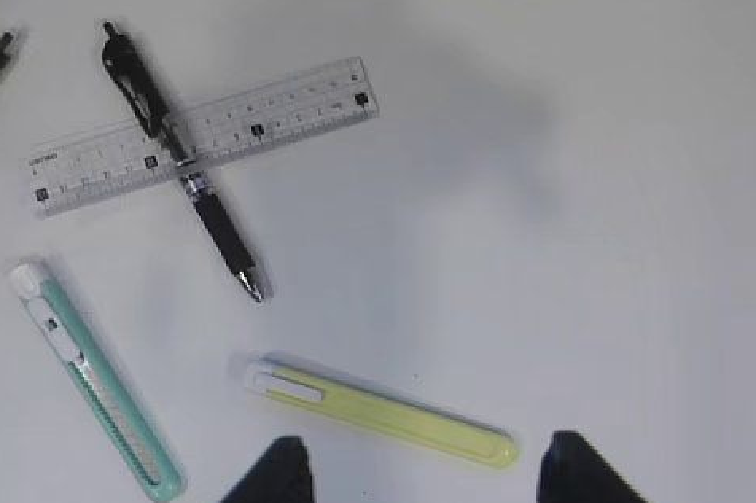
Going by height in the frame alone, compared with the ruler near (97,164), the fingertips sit lower.
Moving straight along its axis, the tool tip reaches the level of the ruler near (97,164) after 25.3 centimetres.
